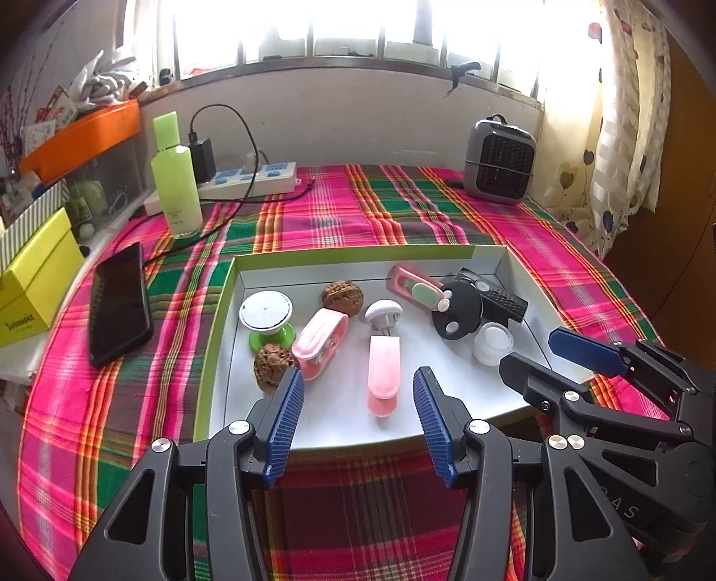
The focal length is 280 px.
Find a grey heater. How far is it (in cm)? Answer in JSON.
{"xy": [500, 152], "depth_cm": 32.7}
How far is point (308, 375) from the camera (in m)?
0.160
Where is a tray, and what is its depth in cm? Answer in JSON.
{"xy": [336, 418], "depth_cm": 15.1}
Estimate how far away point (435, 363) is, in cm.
17.9
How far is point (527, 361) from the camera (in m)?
0.112
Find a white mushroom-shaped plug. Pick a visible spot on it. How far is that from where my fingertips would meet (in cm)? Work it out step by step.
Where the fingertips would meet: at (357, 375), depth ≈ 13.1 cm
White mushroom-shaped plug: at (384, 313), depth ≈ 18.2 cm
Ahead = object depth − fingertip depth = 18.2 − 13.1 = 5.1 cm
Right of the fingertips ≈ 1.7 cm
Down from the fingertips ≈ -2.8 cm
Straight-line distance = √(ahead² + right² + down²) = √(5.1² + 1.7² + (-2.8)²) = 6.1 cm
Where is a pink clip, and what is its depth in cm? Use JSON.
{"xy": [319, 339], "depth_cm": 16.2}
